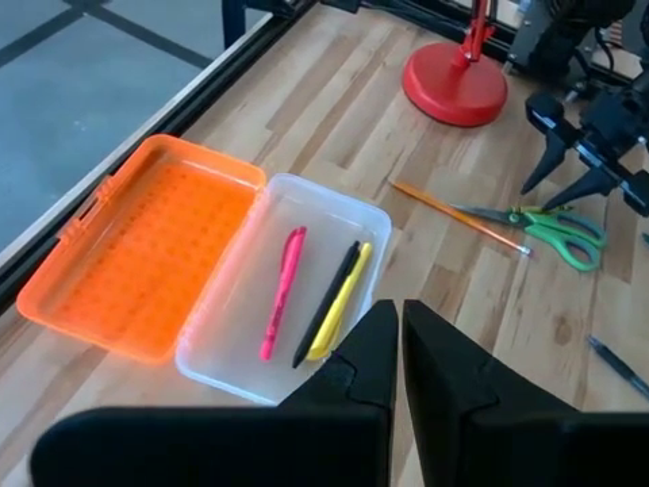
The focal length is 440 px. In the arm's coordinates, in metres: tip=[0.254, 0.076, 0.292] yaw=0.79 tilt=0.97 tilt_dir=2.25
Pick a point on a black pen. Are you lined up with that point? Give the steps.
Black pen: pixel (602, 351)
Spot straight below the gripper: (315, 482)
Gap right in the picture ≈ 0.292 m
Gap up in the picture ≈ 0.129 m
Picture right, in the arm's axes = (cos(yaw), sin(yaw)) = (cos(0.79), sin(0.79)) = (0.704, 0.710)
Picture up, in the arm's axes = (-sin(yaw), cos(yaw)) = (-0.710, 0.704)
Move = gap right × picture right + gap up × picture up = 0.292 × (0.704, 0.710) + 0.129 × (-0.710, 0.704) = (0.114, 0.298) m
Goal = tip + move = (0.254, 0.076) + (0.114, 0.298) = (0.368, 0.374) m
Length of the move = √(0.114² + 0.298²) = 0.319 m
Lined up (within 0.02 m)? 0.319 ≥ 0.02, so no
